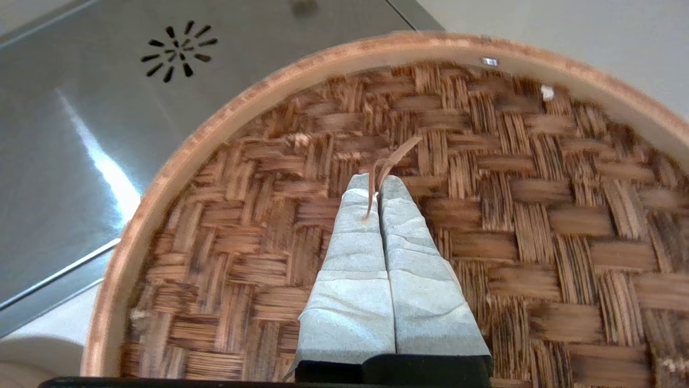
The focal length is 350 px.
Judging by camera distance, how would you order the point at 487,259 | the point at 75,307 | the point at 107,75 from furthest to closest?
the point at 107,75 > the point at 75,307 > the point at 487,259

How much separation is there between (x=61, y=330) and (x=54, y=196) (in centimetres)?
10.9

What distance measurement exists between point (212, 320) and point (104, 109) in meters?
0.270

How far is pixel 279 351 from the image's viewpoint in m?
0.127

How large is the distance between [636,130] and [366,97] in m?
0.117

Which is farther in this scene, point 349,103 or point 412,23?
point 412,23

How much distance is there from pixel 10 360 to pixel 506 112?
33.3 centimetres

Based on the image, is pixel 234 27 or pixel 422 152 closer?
pixel 422 152

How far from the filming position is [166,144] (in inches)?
11.12

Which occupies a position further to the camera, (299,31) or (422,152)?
(299,31)

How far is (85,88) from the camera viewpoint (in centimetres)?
32.5

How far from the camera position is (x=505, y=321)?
12.1 cm

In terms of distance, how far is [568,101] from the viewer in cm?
15.4

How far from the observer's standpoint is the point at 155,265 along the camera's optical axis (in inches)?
6.03

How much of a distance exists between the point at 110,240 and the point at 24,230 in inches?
3.12

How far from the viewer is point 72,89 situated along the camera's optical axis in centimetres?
32.7

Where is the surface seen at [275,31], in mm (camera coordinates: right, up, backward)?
(-64, 151, -316)

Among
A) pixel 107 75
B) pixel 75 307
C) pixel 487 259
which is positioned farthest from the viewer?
pixel 107 75

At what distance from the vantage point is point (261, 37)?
316 mm

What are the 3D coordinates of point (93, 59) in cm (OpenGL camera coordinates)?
(-24.9, 13.7, -34.1)

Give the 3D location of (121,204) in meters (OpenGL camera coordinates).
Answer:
(-0.171, -0.005, -0.264)

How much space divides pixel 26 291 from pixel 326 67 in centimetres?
26.5

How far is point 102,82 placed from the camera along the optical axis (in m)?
0.325
